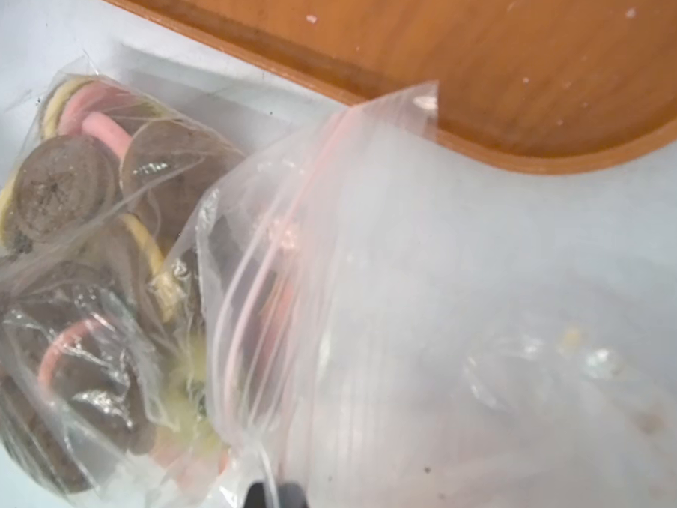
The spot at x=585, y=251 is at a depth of 121 millimetres.
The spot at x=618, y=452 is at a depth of 119 millimetres.
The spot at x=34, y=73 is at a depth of 194 millimetres.
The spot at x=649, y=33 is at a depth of 113 millimetres.
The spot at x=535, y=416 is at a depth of 125 millimetres.
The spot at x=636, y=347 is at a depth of 118 millimetres.
